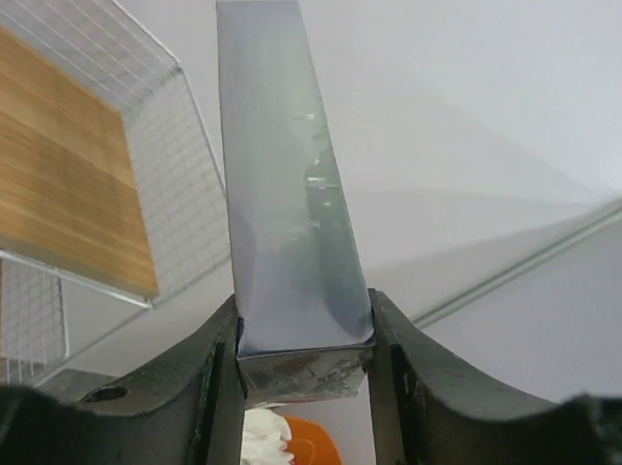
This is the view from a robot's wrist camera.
Estimate how far from the lens pixel (504,187) is. (Unit: millimeters)
=> 769mm.
Estimate how far from the lens pixel (332,368) is. (Unit: millimeters)
=> 122mm.
Estimate how far from the lens pixel (393,394) is. (Unit: millimeters)
=> 86mm.
Estimate how far from the lens pixel (355,287) is. (Unit: millimeters)
=> 123mm.
Estimate how far from the lens pixel (547,257) is. (Unit: millimeters)
=> 1004mm.
Estimate how far from the lens pixel (157,213) is. (Unit: millimeters)
=> 354mm.
